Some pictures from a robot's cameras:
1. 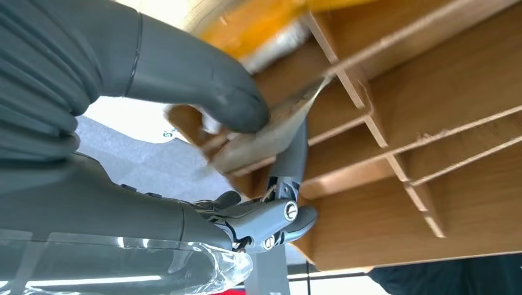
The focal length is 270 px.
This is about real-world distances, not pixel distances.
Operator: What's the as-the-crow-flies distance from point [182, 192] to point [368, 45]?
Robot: 105.9 in.
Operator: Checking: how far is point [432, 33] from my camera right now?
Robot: 5.5 in.
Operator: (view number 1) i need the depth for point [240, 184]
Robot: 7.5 in.
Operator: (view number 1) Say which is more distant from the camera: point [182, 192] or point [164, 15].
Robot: Point [182, 192].
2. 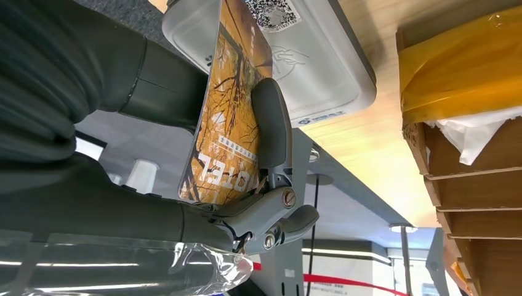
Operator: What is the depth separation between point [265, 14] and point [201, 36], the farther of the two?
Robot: 0.8 in.
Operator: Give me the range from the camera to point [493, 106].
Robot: 4.4 in.
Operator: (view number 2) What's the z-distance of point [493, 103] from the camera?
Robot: 4.4 in.
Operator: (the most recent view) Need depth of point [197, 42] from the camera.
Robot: 6.0 in.
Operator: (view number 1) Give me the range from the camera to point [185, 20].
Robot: 7.6 in.
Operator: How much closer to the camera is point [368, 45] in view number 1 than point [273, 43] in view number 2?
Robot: 1.0 in.
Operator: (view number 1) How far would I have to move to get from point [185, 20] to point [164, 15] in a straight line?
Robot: 0.6 in.
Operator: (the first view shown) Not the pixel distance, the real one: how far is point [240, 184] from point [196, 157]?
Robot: 75.8 in.
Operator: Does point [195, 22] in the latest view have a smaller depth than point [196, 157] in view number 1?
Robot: Yes.
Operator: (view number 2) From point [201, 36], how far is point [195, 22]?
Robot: 0.4 in.
